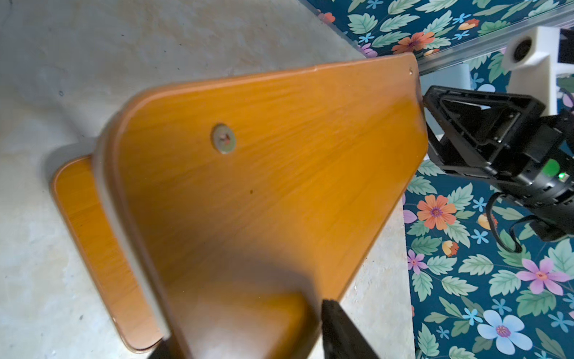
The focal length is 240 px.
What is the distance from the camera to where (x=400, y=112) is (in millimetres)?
201

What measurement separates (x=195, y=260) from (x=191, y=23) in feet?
0.781

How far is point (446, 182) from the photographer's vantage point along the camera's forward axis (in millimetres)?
683

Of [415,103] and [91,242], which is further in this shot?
[415,103]

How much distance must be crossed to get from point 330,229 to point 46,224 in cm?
16.9

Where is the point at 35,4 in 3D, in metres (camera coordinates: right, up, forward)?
(-0.159, 0.104, 0.138)

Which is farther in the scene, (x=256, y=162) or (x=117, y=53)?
(x=117, y=53)

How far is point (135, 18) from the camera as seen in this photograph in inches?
7.26

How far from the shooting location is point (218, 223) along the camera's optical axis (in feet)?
0.220

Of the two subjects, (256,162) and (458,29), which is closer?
(256,162)

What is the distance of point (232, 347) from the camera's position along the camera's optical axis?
0.066m

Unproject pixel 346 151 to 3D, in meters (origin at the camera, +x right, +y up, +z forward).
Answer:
(0.031, 0.014, 0.129)

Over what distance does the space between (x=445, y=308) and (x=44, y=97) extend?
0.886 meters

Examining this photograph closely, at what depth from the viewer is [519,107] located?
0.206m

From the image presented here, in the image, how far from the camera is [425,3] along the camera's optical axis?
1.553ft

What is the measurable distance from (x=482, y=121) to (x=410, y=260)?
0.617 m

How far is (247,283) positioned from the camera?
0.072 metres

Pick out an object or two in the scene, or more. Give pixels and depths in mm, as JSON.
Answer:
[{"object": "top board", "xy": [270, 182], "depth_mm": 84}]
